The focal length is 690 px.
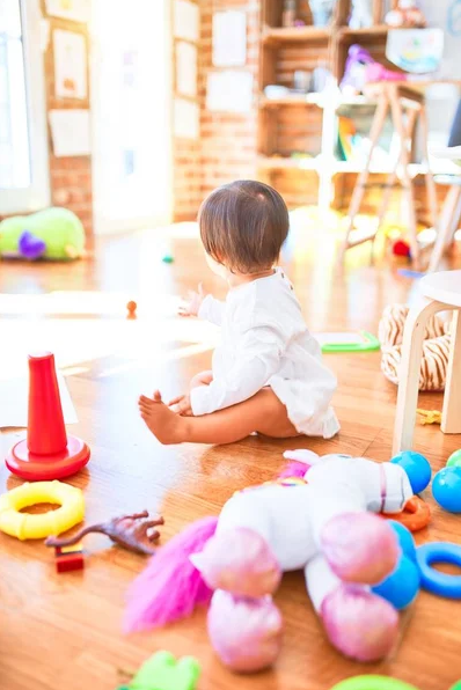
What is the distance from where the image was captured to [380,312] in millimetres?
2004

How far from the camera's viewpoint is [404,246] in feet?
9.95

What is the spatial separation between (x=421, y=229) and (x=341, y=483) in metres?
3.16

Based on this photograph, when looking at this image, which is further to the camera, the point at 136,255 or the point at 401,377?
the point at 136,255

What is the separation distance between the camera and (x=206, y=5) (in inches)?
162

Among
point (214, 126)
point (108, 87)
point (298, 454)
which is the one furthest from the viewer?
point (214, 126)

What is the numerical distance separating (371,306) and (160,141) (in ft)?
7.74

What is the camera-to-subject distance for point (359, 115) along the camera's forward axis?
13.0ft

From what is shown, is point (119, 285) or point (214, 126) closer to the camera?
point (119, 285)

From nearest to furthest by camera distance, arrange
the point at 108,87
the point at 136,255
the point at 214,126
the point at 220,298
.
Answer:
the point at 220,298 < the point at 136,255 < the point at 108,87 < the point at 214,126

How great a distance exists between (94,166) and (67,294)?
1.53 m

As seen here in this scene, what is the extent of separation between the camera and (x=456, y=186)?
2.33 meters

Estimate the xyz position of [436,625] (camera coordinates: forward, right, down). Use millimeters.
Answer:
(687, 204, 279)

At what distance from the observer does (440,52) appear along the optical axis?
3662 mm

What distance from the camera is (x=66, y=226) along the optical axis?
2855mm

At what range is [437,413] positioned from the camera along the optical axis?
122 centimetres

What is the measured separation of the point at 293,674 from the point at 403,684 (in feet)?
0.32

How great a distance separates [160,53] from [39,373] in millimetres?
3345

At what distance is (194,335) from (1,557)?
100cm

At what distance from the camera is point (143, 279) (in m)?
2.45

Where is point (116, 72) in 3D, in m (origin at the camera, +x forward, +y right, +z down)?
(3.67, -0.60, -1.45)

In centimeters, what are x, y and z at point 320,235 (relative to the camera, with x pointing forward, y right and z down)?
(371, 48, -59)

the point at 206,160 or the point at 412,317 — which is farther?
the point at 206,160
